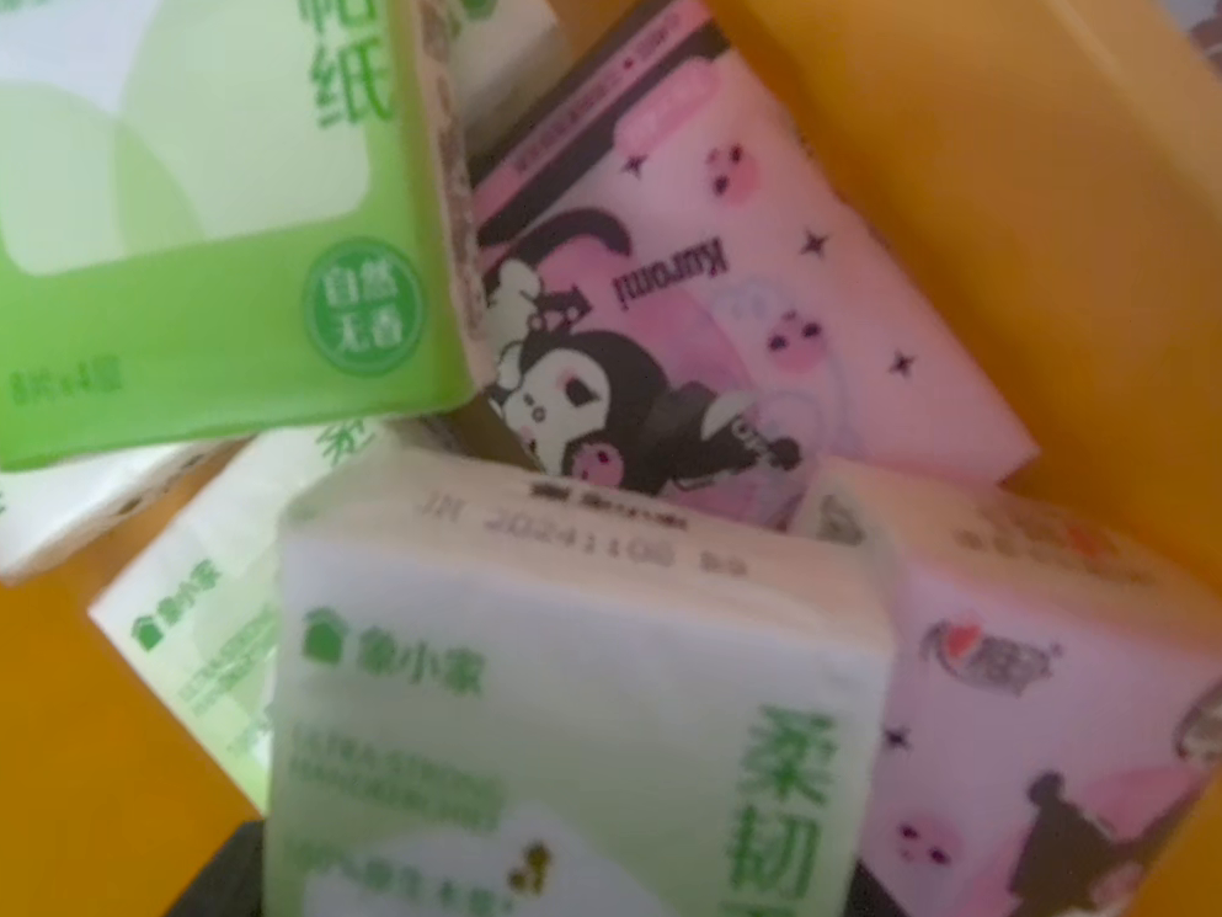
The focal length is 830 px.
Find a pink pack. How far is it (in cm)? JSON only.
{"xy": [716, 336], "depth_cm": 10.2}
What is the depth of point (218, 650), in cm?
11.7
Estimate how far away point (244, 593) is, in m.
0.115
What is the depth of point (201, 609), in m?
0.117
